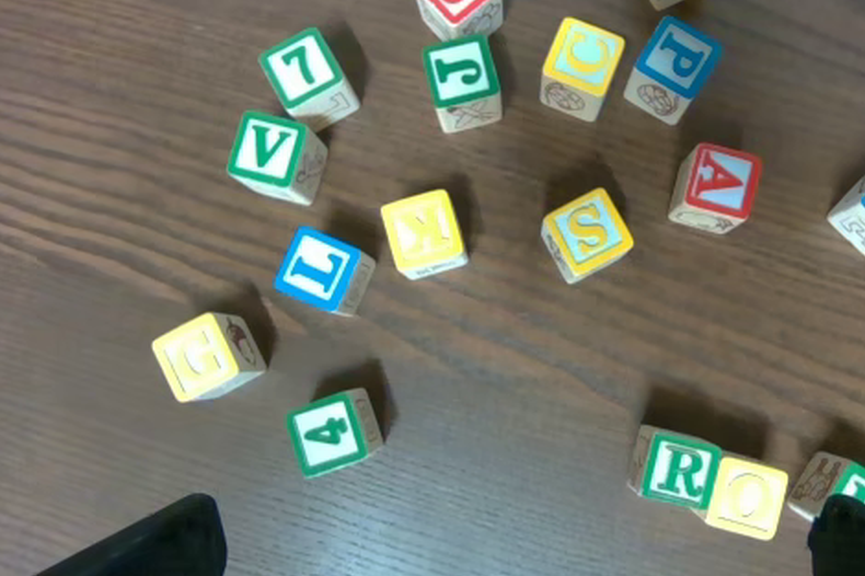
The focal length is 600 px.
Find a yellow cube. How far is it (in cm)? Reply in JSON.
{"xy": [210, 361], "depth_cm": 25.6}
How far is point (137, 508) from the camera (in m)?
0.28
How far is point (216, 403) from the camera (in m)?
0.28
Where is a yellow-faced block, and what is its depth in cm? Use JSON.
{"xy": [751, 483], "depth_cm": 25.1}
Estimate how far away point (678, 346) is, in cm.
28.4
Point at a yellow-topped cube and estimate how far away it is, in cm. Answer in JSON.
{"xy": [427, 247], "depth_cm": 25.7}
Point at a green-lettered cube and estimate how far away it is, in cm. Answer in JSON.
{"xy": [334, 427], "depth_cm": 25.4}
